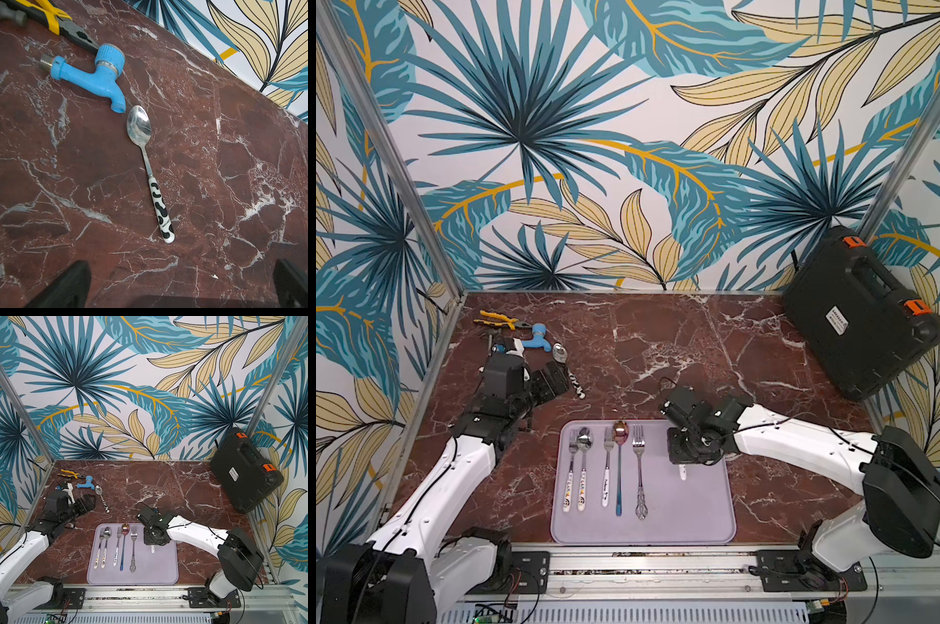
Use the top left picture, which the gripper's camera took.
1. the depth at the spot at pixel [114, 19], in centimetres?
36.0 cm or so.
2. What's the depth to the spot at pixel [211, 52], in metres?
That's 0.457 m.
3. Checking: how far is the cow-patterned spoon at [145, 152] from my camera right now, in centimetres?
I'd say 28.7 cm.
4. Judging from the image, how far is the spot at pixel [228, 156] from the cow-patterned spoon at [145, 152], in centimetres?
roughly 16.7 cm
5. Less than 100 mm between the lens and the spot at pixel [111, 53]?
no
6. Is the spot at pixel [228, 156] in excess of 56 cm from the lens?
no
